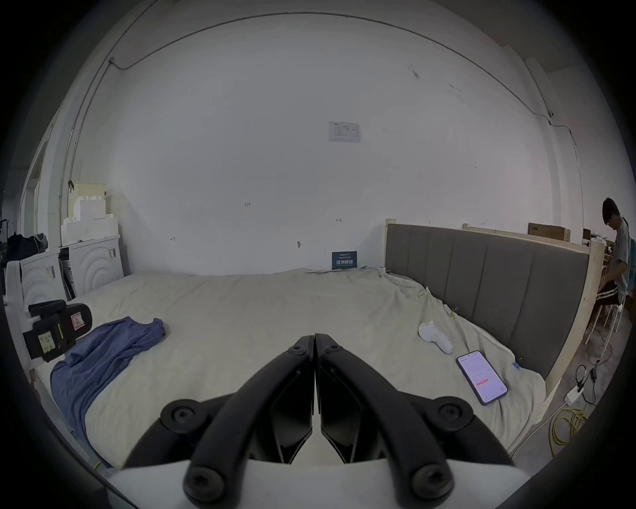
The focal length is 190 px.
> I want to know how far point x=353, y=258 is from the camera.
1.298 m
> Tell me the distance between point x=214, y=271 and point x=353, y=258.
0.996 m
> Quick check: how far is point x=301, y=223 from point x=316, y=319?
0.756 m
> Point x=316, y=319 further away than point x=301, y=223?
no
> Camera distance of point x=191, y=156?
1.060 m
